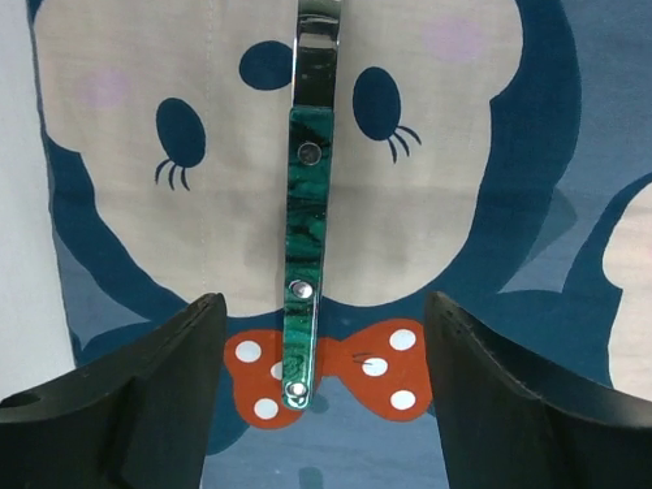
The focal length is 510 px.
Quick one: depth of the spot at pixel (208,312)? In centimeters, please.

12.9

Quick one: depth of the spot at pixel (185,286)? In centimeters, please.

17.3

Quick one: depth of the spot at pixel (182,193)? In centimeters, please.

15.5

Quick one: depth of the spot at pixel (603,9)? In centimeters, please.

12.7

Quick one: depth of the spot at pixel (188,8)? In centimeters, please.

13.0

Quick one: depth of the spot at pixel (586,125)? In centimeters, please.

14.1

